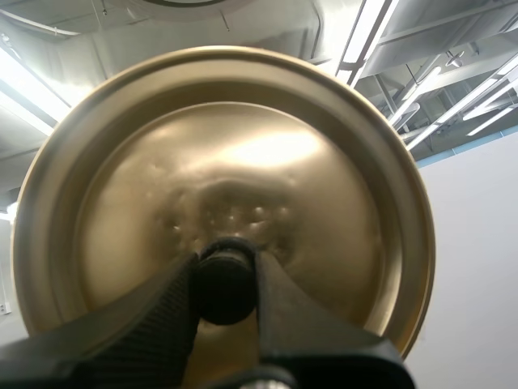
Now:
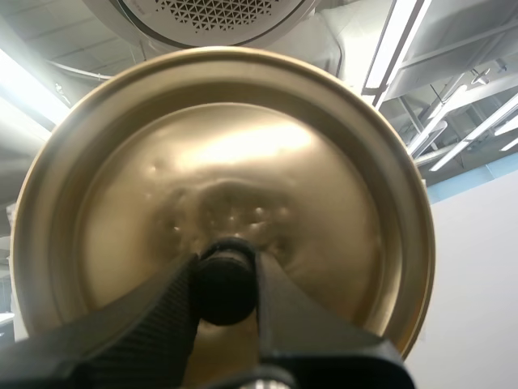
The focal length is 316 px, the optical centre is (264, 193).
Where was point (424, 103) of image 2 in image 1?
[399, 84]
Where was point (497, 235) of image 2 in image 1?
[464, 207]
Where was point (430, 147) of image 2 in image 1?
[402, 128]
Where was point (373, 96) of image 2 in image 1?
[350, 72]
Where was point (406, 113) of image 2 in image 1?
[382, 93]
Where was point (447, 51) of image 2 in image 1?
[425, 30]
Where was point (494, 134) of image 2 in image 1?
[463, 118]
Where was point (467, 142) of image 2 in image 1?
[437, 125]
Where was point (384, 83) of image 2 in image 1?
[362, 59]
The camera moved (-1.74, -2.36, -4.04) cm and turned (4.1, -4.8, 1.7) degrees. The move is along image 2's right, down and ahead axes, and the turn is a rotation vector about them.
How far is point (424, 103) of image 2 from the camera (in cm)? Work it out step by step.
Same point in image 1: (399, 84)
Lens distortion: small
Without the rotation = (399, 84) rotated by (-4.1, 4.8, -1.7) degrees = (425, 101)
Parallax in y = 101 - 103 = -2 px, too small to triangulate
Depth by eye ≈ 445.1 cm
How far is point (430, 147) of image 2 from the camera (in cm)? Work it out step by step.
Same point in image 1: (402, 128)
Lens distortion: small
Without the rotation = (402, 128) rotated by (-4.1, 4.8, -1.7) degrees = (431, 145)
Parallax in y = 145 - 147 = -2 px, too small to triangulate
Depth by eye ≈ 527.0 cm
